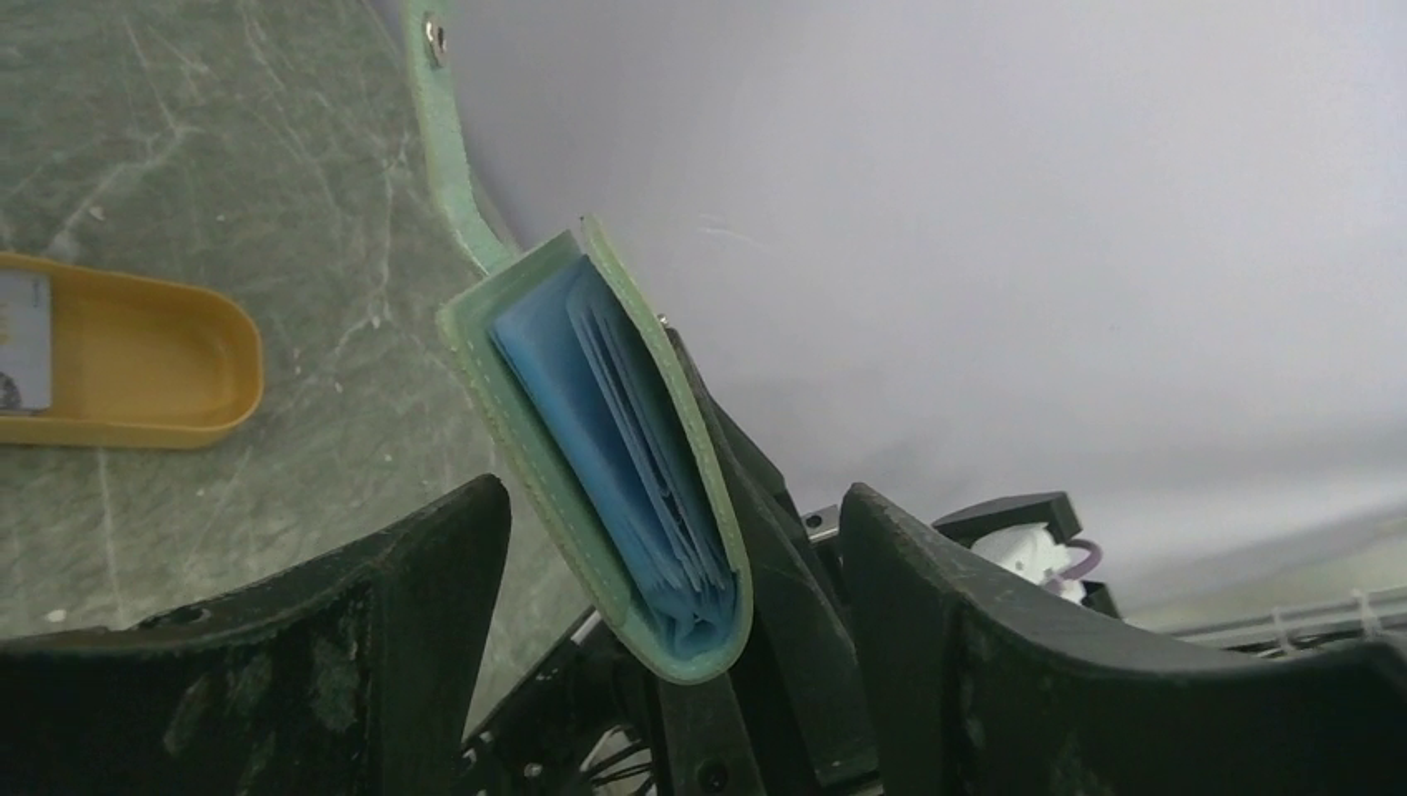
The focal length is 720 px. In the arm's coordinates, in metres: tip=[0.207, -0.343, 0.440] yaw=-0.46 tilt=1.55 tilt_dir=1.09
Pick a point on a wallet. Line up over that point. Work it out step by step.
Wallet: pixel (555, 330)
Spot straight below the gripper: (87, 759)
Gap right in the picture ≈ -0.048 m, ignoring height (the point only appears right of the landing spot because of the viewpoint)
Gap up in the picture ≈ -0.004 m
Picture right, in the arm's axes = (cos(yaw), sin(yaw)) = (cos(-0.46), sin(-0.46)) = (0.896, -0.444)
Picture up, in the arm's axes = (-sin(yaw), cos(yaw)) = (0.444, 0.896)
Move = gap right · picture right + gap up · picture up = -0.048 · (0.896, -0.444) + (-0.004) · (0.444, 0.896) = (-0.045, 0.018) m
New position = tip + move = (0.207, -0.343) + (-0.045, 0.018) = (0.162, -0.325) m
Length of the move = √((-0.045)² + 0.018²) = 0.048 m
Lined up before the move (within 0.02 m)? 0.048 ≥ 0.02, so no
